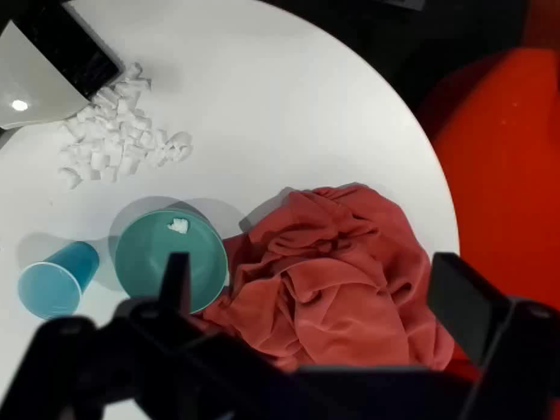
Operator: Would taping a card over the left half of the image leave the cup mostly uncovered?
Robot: no
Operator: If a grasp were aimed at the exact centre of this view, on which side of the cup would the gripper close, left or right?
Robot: right
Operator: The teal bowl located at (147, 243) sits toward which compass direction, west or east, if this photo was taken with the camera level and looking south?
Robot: east
